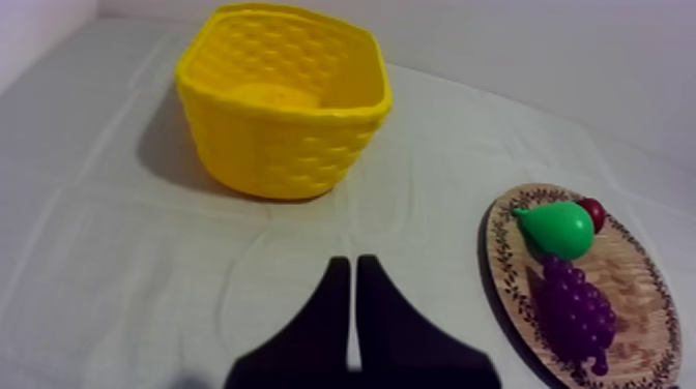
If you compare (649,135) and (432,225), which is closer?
(432,225)

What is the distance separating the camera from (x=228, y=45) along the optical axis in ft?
1.488

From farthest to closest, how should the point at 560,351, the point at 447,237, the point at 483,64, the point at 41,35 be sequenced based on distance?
the point at 483,64 → the point at 41,35 → the point at 447,237 → the point at 560,351

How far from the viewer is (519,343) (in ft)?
1.064

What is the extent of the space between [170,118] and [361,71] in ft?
0.777

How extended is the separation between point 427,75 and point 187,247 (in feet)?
1.920

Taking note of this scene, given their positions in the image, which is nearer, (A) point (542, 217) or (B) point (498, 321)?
(B) point (498, 321)

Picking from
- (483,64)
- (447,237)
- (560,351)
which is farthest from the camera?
(483,64)

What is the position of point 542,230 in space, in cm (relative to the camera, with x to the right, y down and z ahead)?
(21.7, 3.7, 40.9)

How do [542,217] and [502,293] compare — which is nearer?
[502,293]

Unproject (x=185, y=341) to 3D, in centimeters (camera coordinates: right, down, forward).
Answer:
(-11.7, 10.5, 26.0)

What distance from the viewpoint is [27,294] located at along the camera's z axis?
239 millimetres

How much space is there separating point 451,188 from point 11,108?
593 millimetres

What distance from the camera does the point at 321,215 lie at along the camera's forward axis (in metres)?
0.391

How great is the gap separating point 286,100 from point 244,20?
12.3cm

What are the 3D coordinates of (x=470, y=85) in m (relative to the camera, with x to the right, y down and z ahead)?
(0.247, -0.225, 0.757)

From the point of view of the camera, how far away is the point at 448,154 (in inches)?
21.05

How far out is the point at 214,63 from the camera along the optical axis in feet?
1.405

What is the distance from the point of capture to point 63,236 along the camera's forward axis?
288mm

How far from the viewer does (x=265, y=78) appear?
0.525 metres

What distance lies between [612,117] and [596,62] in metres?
0.161

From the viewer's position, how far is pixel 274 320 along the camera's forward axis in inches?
11.55

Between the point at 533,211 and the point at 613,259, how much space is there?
153 millimetres
